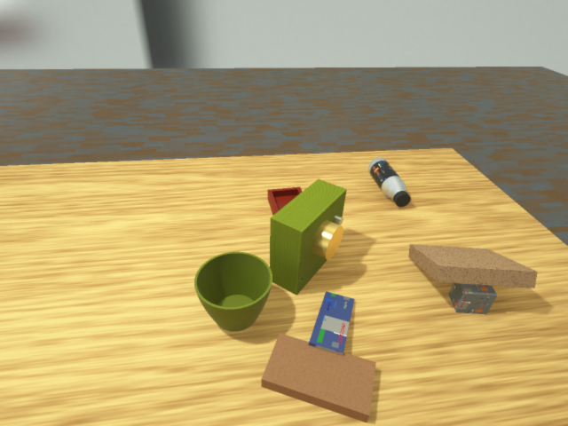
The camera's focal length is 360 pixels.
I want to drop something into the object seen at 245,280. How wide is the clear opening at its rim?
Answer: Approximately 9.2 cm.
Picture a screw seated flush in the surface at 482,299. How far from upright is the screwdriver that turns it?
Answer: Approximately 89 deg.
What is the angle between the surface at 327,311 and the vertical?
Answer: Approximately 80 deg.
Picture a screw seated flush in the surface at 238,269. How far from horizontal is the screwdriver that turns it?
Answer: Approximately 14 deg.
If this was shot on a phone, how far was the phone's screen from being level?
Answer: Approximately 54 deg.
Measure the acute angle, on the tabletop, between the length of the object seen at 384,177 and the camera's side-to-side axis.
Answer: Approximately 81 deg.
